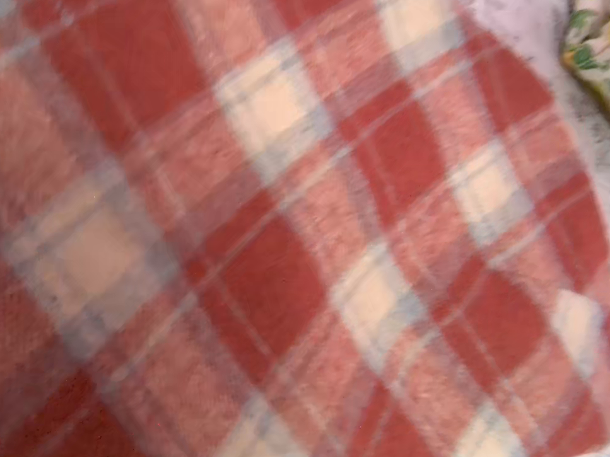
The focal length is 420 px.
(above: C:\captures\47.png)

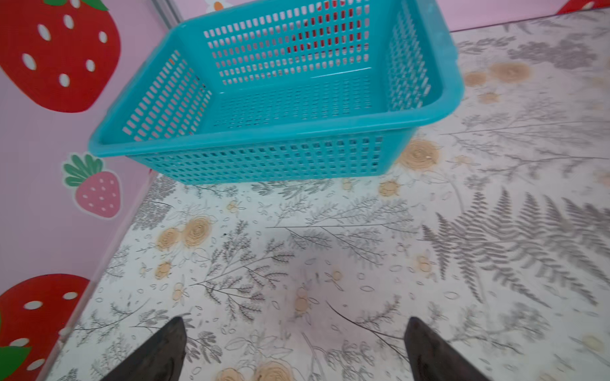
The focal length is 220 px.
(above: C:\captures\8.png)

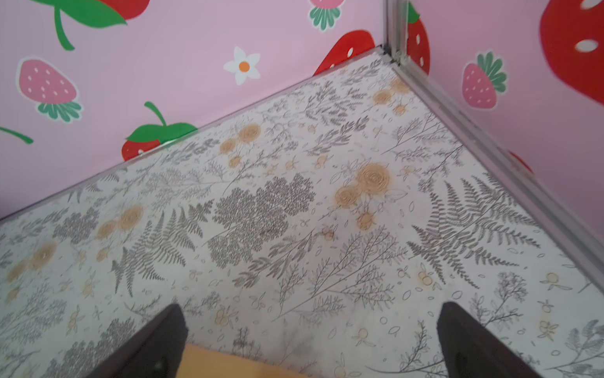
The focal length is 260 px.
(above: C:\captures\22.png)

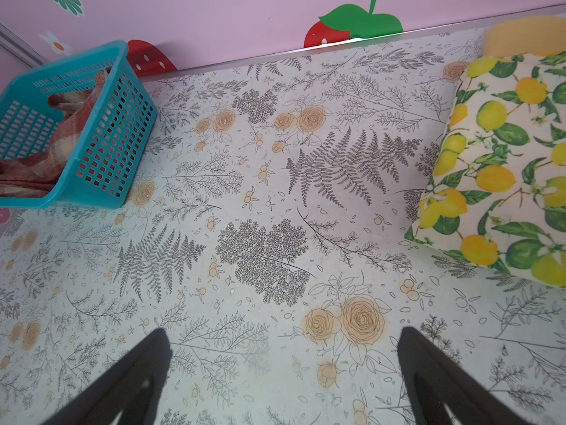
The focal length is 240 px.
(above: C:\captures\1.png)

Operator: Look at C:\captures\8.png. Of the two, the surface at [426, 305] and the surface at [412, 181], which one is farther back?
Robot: the surface at [412, 181]
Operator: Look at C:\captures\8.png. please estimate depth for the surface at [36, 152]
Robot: about 10.2 inches
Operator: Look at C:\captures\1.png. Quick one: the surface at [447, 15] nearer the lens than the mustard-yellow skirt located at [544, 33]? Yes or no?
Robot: no
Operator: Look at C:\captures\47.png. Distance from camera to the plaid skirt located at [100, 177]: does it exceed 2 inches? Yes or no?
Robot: yes
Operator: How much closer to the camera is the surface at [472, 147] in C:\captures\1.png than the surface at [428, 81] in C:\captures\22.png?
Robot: 8.8 inches
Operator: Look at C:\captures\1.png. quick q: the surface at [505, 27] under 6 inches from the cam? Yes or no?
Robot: no
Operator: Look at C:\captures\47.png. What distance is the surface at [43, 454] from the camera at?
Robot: about 4.1 inches
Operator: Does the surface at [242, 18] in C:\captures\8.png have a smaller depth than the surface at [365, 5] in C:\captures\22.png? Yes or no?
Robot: yes
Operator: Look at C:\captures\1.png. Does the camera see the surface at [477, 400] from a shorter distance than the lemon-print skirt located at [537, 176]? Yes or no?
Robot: yes
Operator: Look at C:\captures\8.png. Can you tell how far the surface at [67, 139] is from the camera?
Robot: about 11.3 inches
